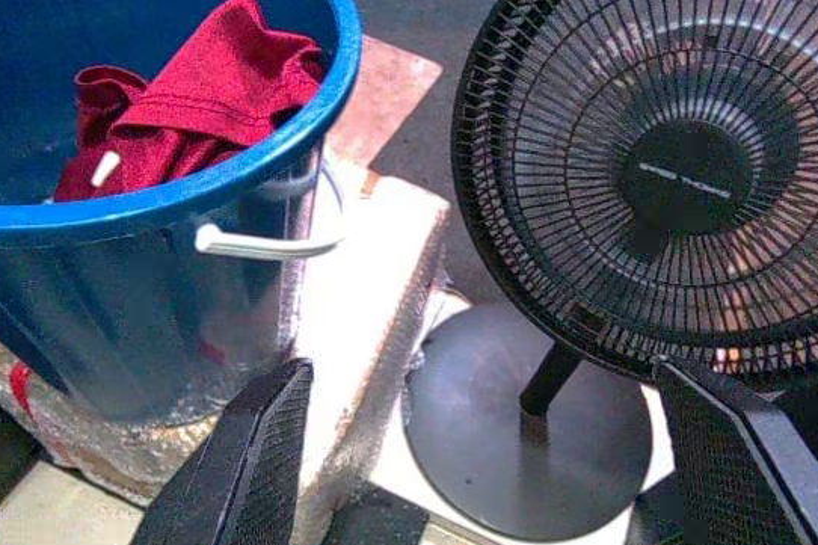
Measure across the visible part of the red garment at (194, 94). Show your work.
True size ≈ 17.6 cm
Opposite edges: (78, 153), (308, 37)
Apparent size = √((308 - 78)² + (153 - 37)²) = 258 px
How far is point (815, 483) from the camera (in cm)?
7.4
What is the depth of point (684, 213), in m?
0.413
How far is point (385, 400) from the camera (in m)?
0.697
